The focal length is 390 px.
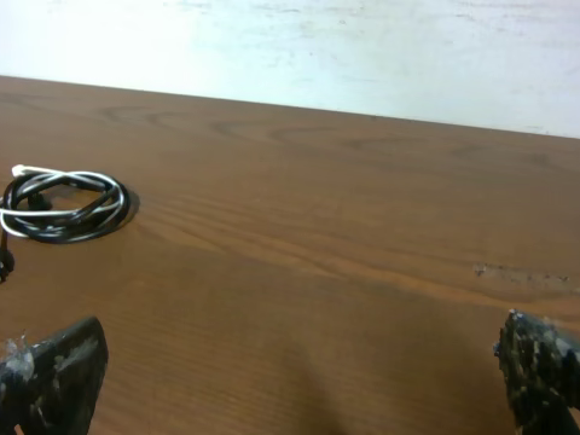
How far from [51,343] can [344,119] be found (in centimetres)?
53.3

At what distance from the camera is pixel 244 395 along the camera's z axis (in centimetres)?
23.9

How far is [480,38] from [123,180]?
0.460 metres

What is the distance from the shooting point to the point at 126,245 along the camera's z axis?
13.95 inches

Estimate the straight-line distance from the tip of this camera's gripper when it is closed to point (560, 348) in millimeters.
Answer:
56

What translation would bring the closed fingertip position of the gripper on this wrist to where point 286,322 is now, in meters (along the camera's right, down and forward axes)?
(-0.003, 0.041, 0.188)

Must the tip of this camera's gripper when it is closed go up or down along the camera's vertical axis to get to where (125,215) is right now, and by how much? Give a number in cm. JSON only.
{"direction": "up", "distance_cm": 3.6}

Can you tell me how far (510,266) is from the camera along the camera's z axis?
32.0cm

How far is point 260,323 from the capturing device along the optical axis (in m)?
0.282

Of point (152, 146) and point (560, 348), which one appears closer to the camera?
point (560, 348)

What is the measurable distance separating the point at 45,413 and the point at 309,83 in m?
0.563

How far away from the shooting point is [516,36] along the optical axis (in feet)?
1.514

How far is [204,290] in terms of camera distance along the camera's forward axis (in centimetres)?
30.8

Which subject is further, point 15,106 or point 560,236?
point 15,106

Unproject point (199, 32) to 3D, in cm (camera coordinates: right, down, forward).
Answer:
(-13.7, -28.2, 59.3)

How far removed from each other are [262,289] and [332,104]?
14.51 inches

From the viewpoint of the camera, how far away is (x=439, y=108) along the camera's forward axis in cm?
53.7

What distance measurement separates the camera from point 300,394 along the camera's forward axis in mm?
238

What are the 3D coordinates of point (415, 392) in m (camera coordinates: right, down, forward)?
(0.076, 0.106, 0.237)

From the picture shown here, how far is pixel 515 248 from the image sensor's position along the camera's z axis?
0.338m

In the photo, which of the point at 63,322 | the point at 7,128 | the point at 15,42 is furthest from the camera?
the point at 15,42

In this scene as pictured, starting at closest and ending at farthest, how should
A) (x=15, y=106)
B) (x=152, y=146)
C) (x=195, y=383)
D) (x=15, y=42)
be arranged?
1. (x=195, y=383)
2. (x=152, y=146)
3. (x=15, y=106)
4. (x=15, y=42)

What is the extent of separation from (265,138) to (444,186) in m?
0.237

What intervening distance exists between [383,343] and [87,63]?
0.704 metres

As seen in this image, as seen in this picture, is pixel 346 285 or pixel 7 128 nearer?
pixel 346 285

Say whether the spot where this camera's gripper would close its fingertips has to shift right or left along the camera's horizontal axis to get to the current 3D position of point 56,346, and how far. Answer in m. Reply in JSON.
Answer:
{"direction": "left", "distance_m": 0.049}

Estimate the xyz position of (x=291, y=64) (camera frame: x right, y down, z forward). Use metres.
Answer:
(0.003, -0.224, 0.573)
